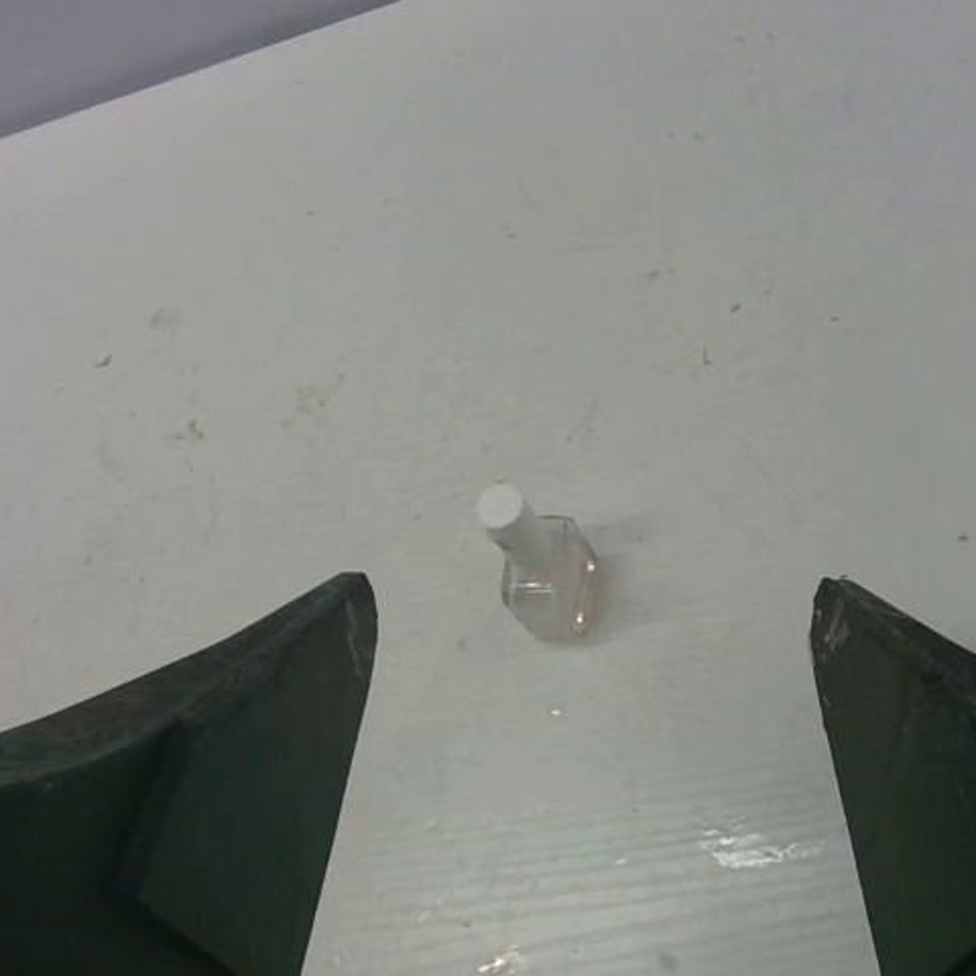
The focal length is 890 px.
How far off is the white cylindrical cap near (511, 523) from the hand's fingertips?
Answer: 12.0 cm.
